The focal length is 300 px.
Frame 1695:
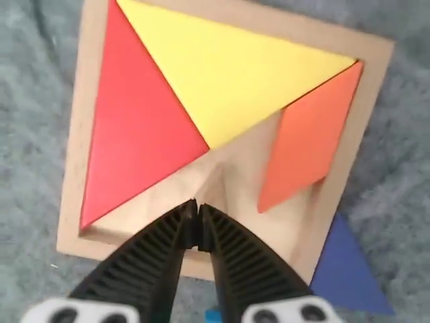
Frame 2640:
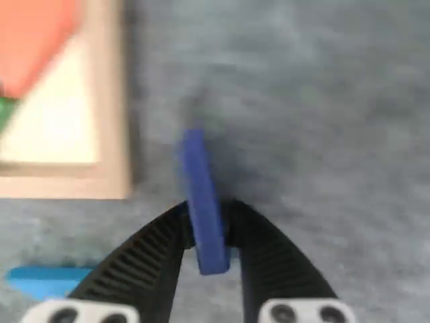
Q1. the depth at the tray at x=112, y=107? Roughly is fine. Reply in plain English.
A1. Looks like 4 in.

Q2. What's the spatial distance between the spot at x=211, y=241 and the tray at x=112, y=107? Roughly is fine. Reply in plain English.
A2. Around 2 in.

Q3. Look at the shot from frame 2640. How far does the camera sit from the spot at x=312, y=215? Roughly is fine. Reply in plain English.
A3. Its depth is about 5 in.

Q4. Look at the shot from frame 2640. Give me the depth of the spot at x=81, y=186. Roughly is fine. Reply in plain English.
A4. Roughly 4 in from the viewpoint.

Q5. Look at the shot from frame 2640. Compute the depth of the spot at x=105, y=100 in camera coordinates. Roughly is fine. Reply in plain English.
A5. 4 in, roughly.

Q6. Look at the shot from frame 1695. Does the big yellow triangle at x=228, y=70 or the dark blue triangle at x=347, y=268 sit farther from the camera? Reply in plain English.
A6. The dark blue triangle is the farther one.

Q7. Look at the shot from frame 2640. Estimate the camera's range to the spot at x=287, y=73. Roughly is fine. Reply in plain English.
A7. The depth is 4 in.

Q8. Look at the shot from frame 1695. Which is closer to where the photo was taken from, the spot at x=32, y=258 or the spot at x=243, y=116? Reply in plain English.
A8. the spot at x=243, y=116

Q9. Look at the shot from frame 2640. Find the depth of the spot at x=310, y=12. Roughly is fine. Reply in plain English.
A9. Depth: 4 in.

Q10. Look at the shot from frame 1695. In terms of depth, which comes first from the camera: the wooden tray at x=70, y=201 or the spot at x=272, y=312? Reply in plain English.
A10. The spot at x=272, y=312 is closer to the camera.

